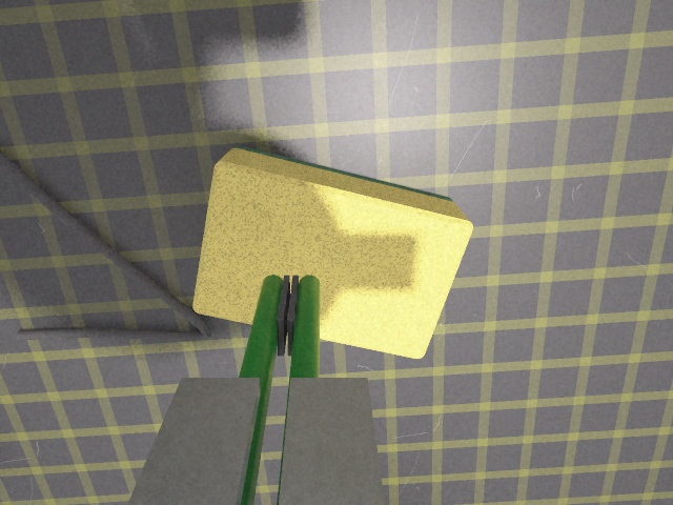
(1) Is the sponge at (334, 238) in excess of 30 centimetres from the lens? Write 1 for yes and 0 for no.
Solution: 0
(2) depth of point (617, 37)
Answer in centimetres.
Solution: 20.4
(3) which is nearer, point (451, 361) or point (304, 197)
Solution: point (304, 197)
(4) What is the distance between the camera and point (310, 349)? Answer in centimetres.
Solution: 12.3
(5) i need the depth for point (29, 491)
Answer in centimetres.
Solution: 30.4
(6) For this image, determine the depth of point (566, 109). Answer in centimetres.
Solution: 21.6
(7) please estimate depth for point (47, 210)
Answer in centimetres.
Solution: 23.1
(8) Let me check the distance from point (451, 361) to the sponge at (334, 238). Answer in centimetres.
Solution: 11.9
